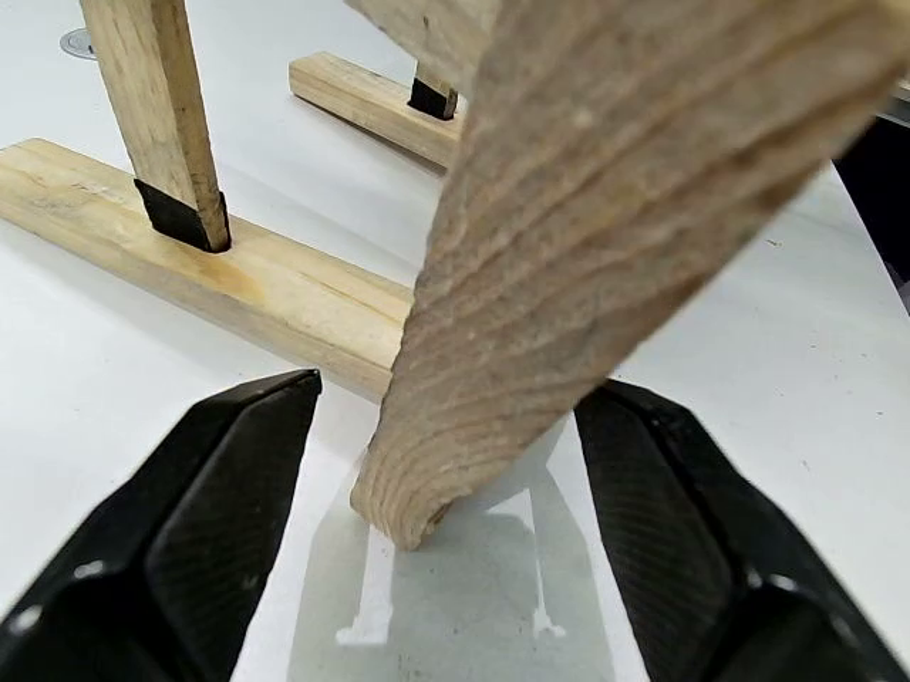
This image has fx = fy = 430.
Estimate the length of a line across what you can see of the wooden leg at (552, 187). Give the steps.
Actual size ≈ 3.6 cm
Endpoints: (472, 107), (676, 311)
Apparent size = √((676 − 472)² + (311 − 107)²) = 288 px
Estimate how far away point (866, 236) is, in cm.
32.7
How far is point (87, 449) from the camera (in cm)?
12.9
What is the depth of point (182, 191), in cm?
13.7
